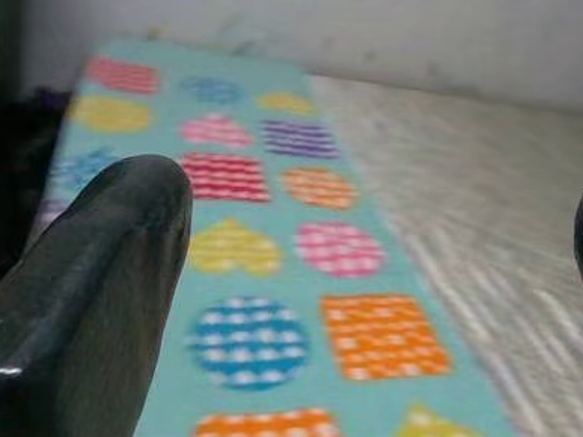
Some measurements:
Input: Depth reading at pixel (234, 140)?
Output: Approx. 1073 mm
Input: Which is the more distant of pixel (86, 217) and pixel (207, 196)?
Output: Pixel (207, 196)
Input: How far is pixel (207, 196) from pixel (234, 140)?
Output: Approx. 196 mm
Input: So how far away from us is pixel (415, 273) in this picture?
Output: Approx. 852 mm
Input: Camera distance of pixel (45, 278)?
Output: Approx. 69 mm
